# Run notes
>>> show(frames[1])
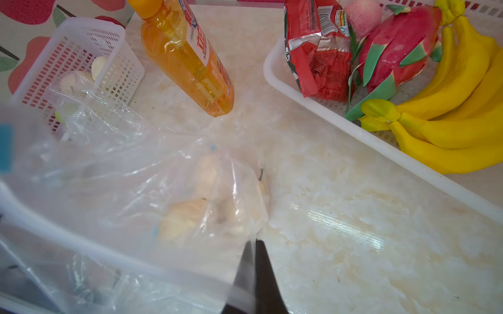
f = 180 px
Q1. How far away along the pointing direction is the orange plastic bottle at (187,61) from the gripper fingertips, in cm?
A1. 22.3 centimetres.

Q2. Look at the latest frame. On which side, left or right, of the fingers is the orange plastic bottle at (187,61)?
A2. Left.

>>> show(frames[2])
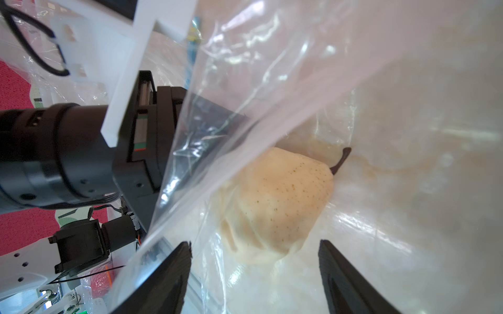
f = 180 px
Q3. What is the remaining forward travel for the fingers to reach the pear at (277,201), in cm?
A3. 1.9 centimetres.

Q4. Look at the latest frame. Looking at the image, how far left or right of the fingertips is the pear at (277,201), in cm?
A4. Right 1.4 centimetres.

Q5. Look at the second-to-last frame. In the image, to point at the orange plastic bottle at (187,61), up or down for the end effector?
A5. Up.

